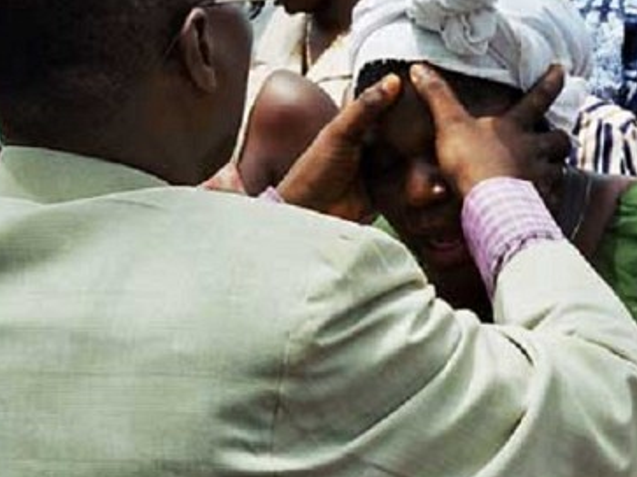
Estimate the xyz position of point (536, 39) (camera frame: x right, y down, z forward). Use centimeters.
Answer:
(24, -22, 215)

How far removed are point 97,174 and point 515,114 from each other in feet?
1.92

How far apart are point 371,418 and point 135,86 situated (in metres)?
0.35

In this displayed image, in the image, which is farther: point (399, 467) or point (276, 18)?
point (276, 18)

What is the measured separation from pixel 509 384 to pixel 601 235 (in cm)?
66

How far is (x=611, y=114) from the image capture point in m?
3.22

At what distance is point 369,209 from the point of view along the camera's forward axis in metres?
2.40

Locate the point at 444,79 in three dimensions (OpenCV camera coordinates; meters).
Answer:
(0.14, -0.18, 2.13)

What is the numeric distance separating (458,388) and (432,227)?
2.04 ft

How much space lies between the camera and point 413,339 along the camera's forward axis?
1531 mm

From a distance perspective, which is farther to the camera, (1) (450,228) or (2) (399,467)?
(1) (450,228)

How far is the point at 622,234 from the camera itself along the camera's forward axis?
2.18 m

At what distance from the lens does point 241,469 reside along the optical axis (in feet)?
4.94

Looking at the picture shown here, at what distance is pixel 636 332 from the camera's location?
5.57 ft

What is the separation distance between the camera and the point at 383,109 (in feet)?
7.11

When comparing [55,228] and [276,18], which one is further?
[276,18]

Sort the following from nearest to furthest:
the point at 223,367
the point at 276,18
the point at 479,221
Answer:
the point at 223,367, the point at 479,221, the point at 276,18

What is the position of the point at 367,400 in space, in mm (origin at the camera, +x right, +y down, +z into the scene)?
(39, 127, 1519)

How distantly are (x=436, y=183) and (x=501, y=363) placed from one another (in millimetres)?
577

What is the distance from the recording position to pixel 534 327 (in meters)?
1.68

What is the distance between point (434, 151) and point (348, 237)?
0.60 metres

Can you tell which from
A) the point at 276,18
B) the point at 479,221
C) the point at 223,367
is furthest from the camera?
the point at 276,18

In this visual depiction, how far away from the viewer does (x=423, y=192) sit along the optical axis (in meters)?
2.13
